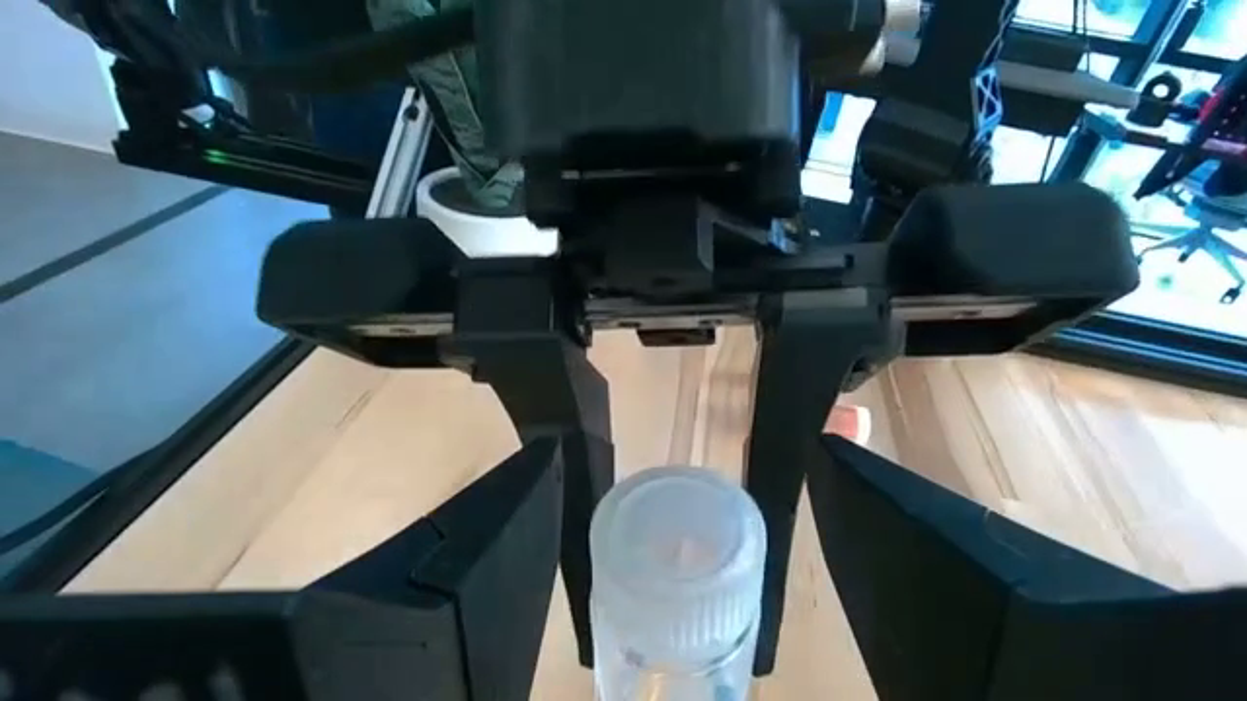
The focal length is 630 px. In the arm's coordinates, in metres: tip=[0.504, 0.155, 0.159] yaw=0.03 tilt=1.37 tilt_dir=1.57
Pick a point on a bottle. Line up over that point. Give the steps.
Bottle: at (677, 532)
Going straight down, the gripper lands at: (675, 540)
Gap right in the picture: about 0.000 m
Gap up in the picture: about 0.002 m
Picture right, in the arm's axes = (cos(yaw), sin(yaw)) = (cos(0.03), sin(0.03)) = (1.000, 0.030)
Picture up, in the arm's axes = (-sin(yaw), cos(yaw)) = (-0.030, 1.000)
Move = gap right * picture right + gap up * picture up = 0.000 * (1.000, 0.030) + 0.002 * (-0.030, 1.000) = (0.000, 0.002) m
Target = tip + move = (0.504, 0.155) + (0.000, 0.002) = (0.504, 0.157) m
Length of the move = sqrt(0.000^2 + 0.002^2) = 0.002 m
Lined up already (within 0.02 m)? 0.002 < 0.02, so yes
